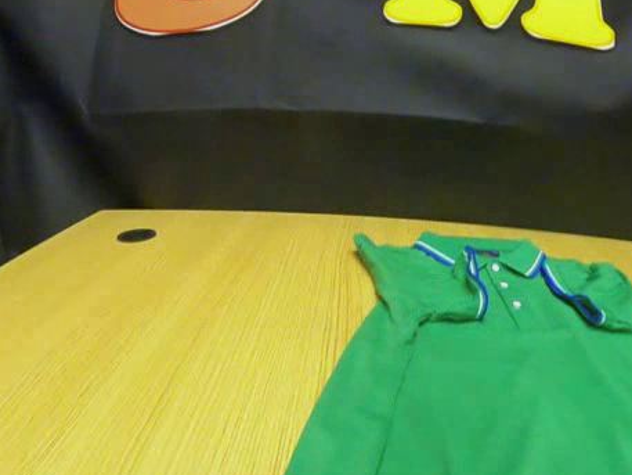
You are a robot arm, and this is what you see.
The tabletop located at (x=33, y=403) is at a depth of 0.227 metres.
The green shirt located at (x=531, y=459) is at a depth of 0.185 metres.
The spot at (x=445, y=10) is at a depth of 0.524 metres.
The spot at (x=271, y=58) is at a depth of 0.582 metres.
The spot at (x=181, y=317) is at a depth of 0.337 metres.
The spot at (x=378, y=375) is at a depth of 0.264 metres.
